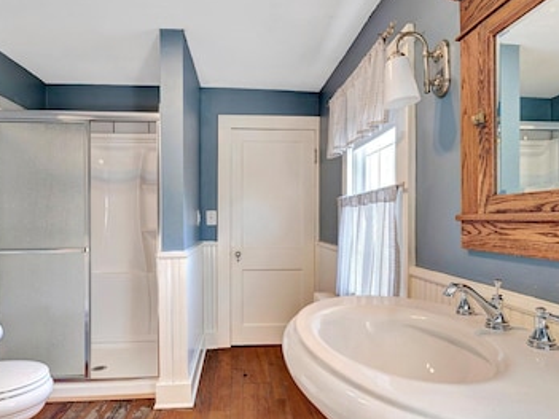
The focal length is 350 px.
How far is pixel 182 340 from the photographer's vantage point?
6.80 ft

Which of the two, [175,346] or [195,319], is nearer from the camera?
[175,346]

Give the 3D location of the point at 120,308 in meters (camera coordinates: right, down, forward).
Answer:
(-1.20, 0.75, 2.56)

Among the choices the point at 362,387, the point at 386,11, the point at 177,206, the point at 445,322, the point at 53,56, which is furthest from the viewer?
the point at 53,56

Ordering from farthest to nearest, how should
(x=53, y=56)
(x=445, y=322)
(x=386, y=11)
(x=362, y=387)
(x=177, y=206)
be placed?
(x=53, y=56), (x=177, y=206), (x=386, y=11), (x=445, y=322), (x=362, y=387)

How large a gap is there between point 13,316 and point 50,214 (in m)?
0.69

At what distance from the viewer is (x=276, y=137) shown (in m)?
3.12

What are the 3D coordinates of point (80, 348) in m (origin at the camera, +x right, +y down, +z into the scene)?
(-1.31, 0.91, 2.21)

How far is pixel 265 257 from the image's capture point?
10.1ft

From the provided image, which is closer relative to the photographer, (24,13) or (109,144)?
(24,13)

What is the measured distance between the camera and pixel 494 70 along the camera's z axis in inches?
40.0

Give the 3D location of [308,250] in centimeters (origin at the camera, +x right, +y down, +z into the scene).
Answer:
(24, 38, 311)

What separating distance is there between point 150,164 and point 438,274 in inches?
80.1

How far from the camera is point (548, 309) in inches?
32.2

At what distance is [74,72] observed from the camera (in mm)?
2787

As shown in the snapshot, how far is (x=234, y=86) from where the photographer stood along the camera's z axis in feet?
10.1

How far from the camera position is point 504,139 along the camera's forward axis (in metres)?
0.98

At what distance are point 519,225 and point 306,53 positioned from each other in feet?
6.37

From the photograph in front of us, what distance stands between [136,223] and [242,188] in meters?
0.94

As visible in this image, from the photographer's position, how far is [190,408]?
1.99 metres

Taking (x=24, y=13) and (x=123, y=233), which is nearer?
(x=24, y=13)

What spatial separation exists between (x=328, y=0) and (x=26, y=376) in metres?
2.31

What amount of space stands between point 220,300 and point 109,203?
1.20 meters
